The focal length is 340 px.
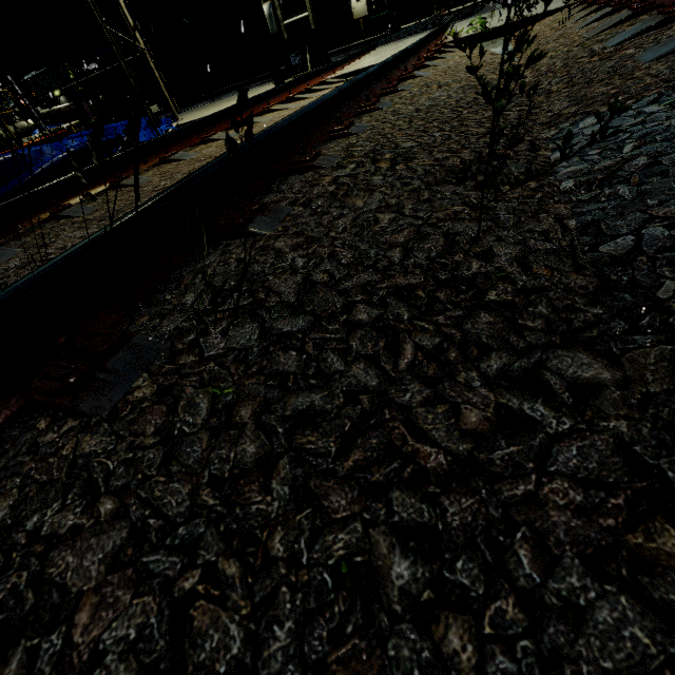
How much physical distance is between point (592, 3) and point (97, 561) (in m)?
6.35

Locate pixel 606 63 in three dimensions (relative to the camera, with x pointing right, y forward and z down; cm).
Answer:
(158, 197, -160)

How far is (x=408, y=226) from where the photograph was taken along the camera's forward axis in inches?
42.4

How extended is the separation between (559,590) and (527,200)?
3.59 ft

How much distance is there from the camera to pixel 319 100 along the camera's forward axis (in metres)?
2.02

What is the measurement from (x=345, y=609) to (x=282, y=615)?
0.08 m

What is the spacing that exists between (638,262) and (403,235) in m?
0.58

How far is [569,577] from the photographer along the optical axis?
0.41 meters

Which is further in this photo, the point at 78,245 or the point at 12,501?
the point at 78,245

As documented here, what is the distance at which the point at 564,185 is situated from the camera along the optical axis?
3.78 ft

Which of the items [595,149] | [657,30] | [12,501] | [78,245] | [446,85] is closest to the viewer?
[12,501]

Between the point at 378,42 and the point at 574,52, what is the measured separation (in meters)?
10.0

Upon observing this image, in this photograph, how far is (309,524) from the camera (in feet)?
1.58

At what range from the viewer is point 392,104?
241cm

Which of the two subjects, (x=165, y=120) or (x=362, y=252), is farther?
(x=165, y=120)

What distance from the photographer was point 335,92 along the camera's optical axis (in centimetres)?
221

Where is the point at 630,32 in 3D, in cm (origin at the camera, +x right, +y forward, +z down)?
(191, 220, -199)

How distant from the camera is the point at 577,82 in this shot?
1933mm

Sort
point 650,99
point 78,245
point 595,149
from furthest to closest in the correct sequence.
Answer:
point 650,99, point 595,149, point 78,245

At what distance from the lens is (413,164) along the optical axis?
148 cm

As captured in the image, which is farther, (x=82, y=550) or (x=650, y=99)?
(x=650, y=99)

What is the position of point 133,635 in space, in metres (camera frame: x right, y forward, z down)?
(-0.25, 0.41, 0.37)

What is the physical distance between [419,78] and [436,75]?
0.60ft
